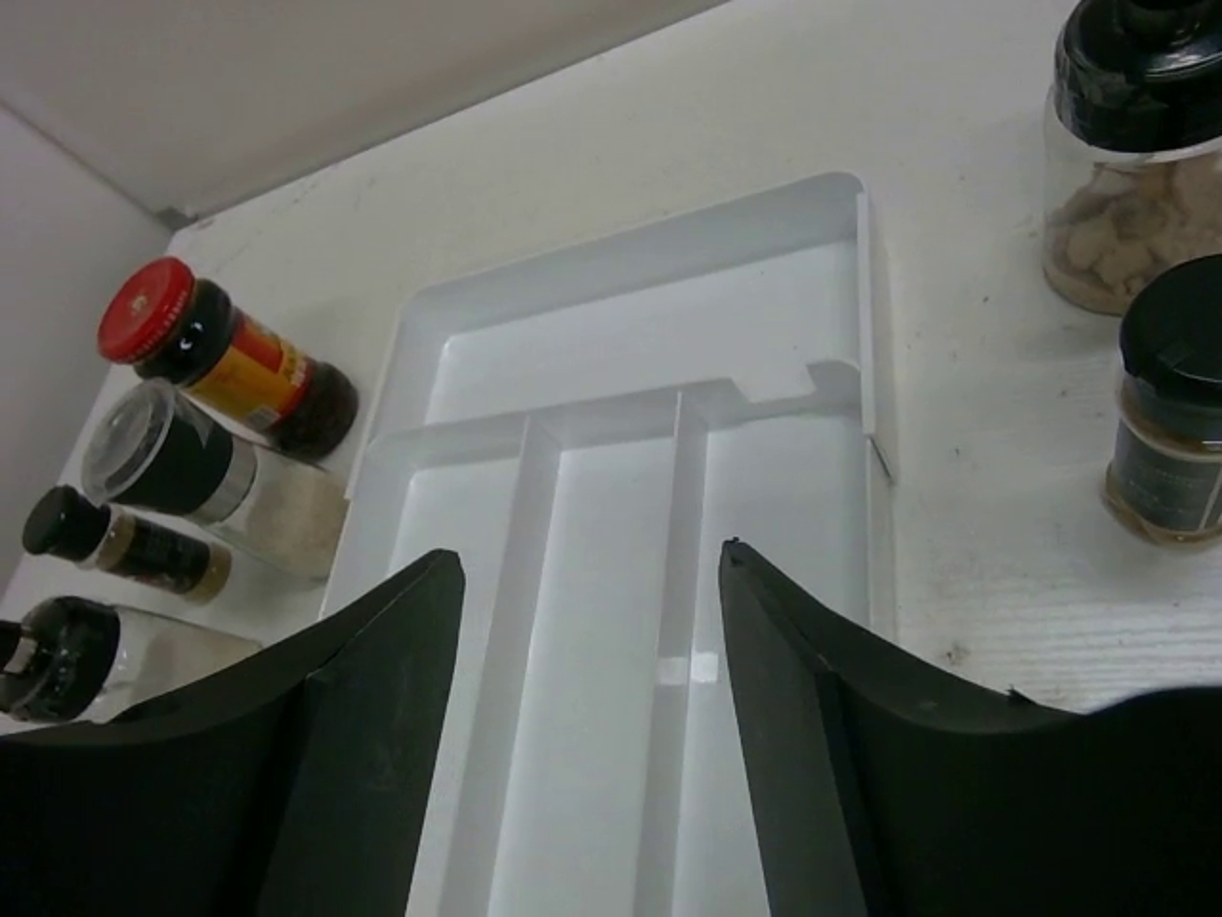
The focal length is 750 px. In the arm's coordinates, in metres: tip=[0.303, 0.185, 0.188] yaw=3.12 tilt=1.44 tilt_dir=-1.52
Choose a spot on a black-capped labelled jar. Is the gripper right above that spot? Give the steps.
Black-capped labelled jar: pixel (1175, 430)
Where the gripper would land: (822, 725)
Gap right in the image ≈ 0.120 m
Gap up in the image ≈ 0.042 m
Image right, in the arm's axes = (cos(yaw), sin(yaw)) = (cos(3.12), sin(3.12)) = (-1.000, 0.022)
Image up, in the arm's axes = (-sin(yaw), cos(yaw)) = (-0.022, -1.000)
Move = gap right × image right + gap up × image up = 0.120 × (-1.000, 0.022) + 0.042 × (-0.022, -1.000) = (-0.121, -0.039) m
New position = tip + move = (0.303, 0.185) + (-0.121, -0.039) = (0.182, 0.146) m
Distance to move = √((-0.121)² + (-0.039)²) = 0.127 m
Lined up (within 0.02 m)? 0.127 ≥ 0.02, so no
